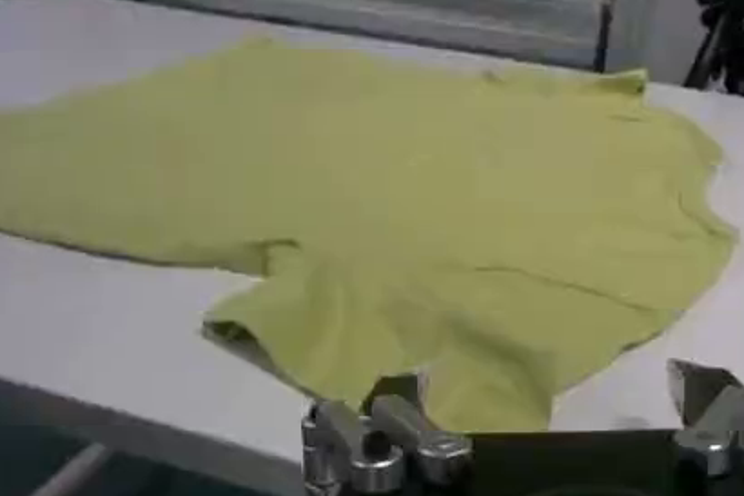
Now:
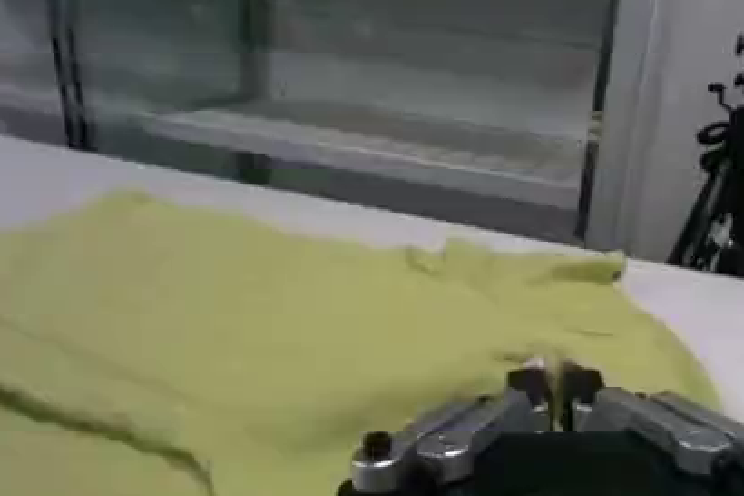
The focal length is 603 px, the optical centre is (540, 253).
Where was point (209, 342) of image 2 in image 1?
[382, 121]
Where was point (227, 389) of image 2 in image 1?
[410, 141]
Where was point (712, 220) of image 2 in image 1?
[709, 72]
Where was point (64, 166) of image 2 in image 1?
[181, 22]
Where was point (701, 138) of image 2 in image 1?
[701, 0]
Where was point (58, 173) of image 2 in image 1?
[190, 26]
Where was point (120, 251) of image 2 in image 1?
[282, 75]
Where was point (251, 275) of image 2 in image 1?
[383, 88]
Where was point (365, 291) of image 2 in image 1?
[467, 97]
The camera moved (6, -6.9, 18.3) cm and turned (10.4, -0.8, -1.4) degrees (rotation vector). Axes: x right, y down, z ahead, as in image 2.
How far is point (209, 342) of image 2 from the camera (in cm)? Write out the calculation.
Match in image 1: (382, 121)
Lens distortion: small
Corrected for the turn = (382, 121) rotated by (-10.4, 0.8, 1.4) degrees = (396, 229)
Disparity in x = 396 - 209 = 187 px
Pixels from centre = 396 - 540 = -144 px
Depth = (focal length · move right - pixels from centre · move ahead) / disparity = (603 · 6 - (-144) · 18.3) / 187 = (3618 - (-2635.2)) / 187 = 6253.2 / 187 = 33.4 cm
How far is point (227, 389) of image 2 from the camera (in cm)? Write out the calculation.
Match in image 1: (410, 141)
Lens distortion: small
Corrected for the turn = (410, 141) rotated by (-10.4, 0.8, 1.4) degrees = (422, 249)
Disparity in x = 422 - 227 = 195 px
Pixels from centre = 422 - 540 = -118 px
Depth = (focal length · move right - pixels from centre · move ahead) / disparity = (603 · 6 - (-118) · 18.3) / 195 = (3618 - (-2159.4)) / 195 = 5777.4 / 195 = 29.6 cm
